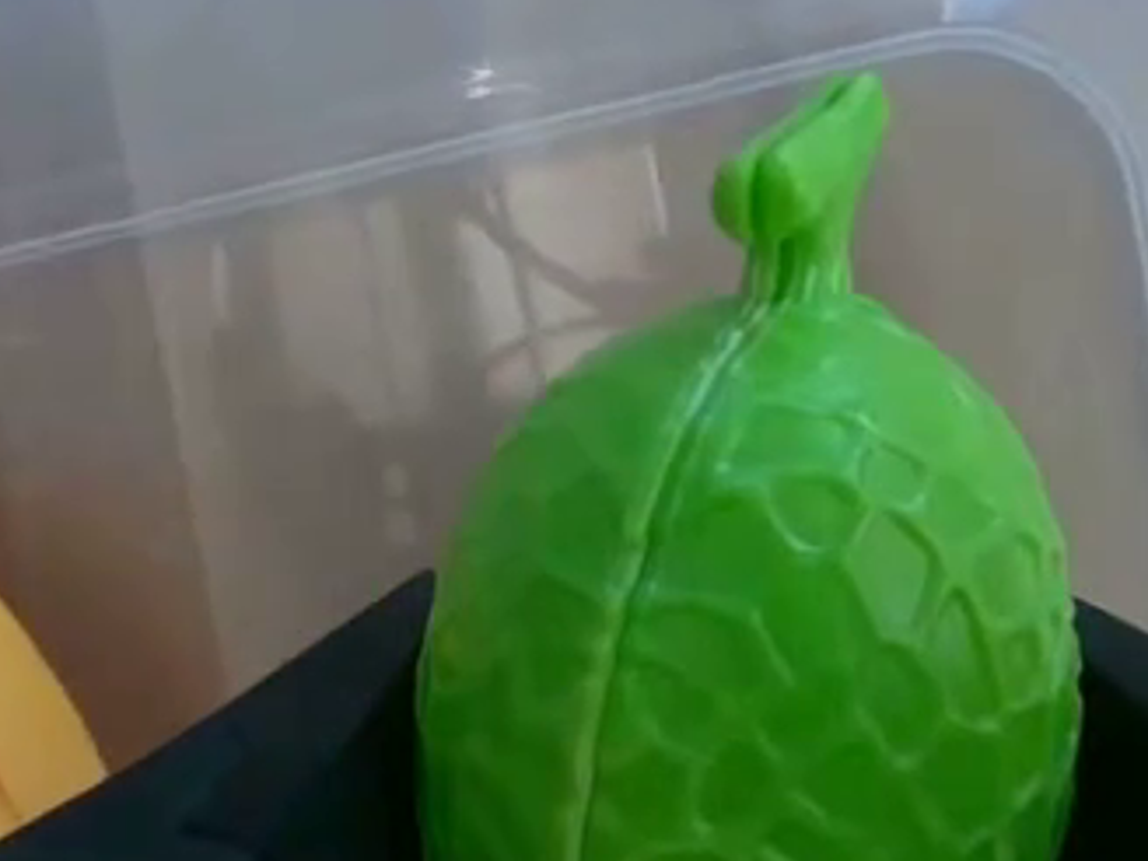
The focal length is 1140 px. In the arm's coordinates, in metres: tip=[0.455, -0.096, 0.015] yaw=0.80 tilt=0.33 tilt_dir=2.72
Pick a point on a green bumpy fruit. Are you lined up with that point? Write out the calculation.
Green bumpy fruit: pixel (750, 719)
Spot straight below the gripper: (721, 618)
Error right in the image ≈ 0.002 m
Error up in the image ≈ 0.004 m
Image right, in the arm's axes = (cos(yaw), sin(yaw)) = (cos(0.80), sin(0.80)) = (0.697, 0.717)
Image up, in the arm's axes = (-sin(yaw), cos(yaw)) = (-0.717, 0.697)
Move = error right × image right + error up × image up = 0.002 × (0.697, 0.717) + 0.004 × (-0.717, 0.697) = (-0.001, 0.004) m
New position = tip + move = (0.455, -0.096) + (-0.001, 0.004) = (0.454, -0.092) m
Distance to move = √((-0.001)² + 0.004²) = 0.004 m
Lined up (within 0.02 m)? 0.004 < 0.02, so yes
